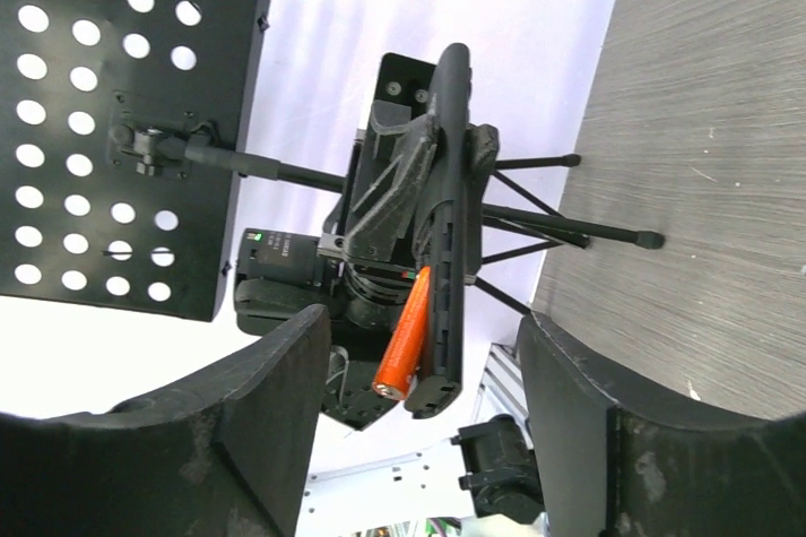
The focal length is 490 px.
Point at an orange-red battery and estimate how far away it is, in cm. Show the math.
Location: (404, 331)
Edge pixels: (387, 397), (429, 289)
Size in the image = sqrt((429 - 387)^2 + (397 - 289)^2) = 116 px
Physical size: about 3.5 cm
Depth = focal length * physical size / size in the image = 490 * 3.5 / 116 = 14.8 cm
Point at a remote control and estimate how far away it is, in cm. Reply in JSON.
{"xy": [449, 209], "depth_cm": 16.2}
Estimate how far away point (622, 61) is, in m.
0.620
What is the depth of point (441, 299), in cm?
14.4
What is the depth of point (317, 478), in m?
0.481
